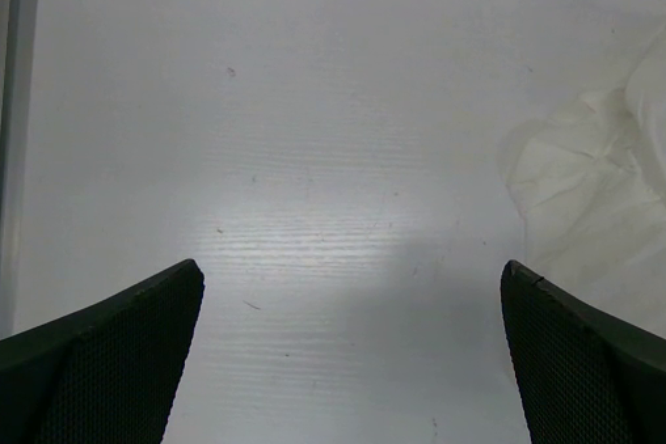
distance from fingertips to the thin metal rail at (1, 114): 38 centimeters
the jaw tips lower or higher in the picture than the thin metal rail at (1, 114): lower
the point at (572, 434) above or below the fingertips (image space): below
